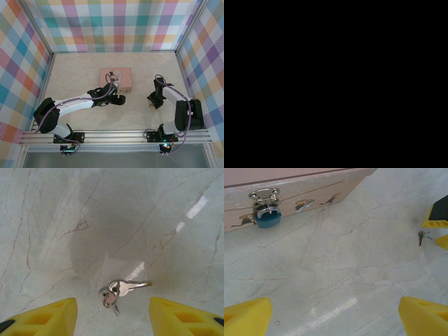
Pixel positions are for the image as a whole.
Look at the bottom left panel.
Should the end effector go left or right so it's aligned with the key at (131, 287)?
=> right
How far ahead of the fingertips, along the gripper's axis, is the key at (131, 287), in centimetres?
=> 1.0
